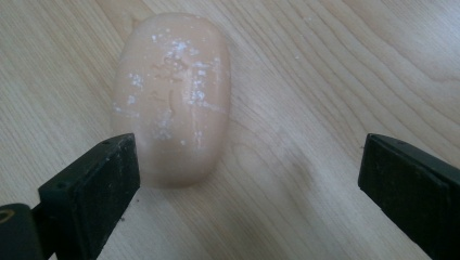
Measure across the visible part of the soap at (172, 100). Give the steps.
Real span ~ 5.5 cm
Opposite edges: (112, 96), (229, 105)
Span in the image = sqrt((229 - 112)**2 + (105 - 96)**2) = 117 px
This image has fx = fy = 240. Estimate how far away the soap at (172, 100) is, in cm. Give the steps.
Distance from the camera = focal length * real span / span in the image = 240 * 5.5 / 117 = 11.3 cm
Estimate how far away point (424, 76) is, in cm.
14.0
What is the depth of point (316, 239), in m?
0.123
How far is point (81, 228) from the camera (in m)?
0.060
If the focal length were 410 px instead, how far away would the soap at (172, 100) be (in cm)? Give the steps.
Distance from the camera = focal length * real span / span in the image = 410 * 5.5 / 117 = 19.3 cm
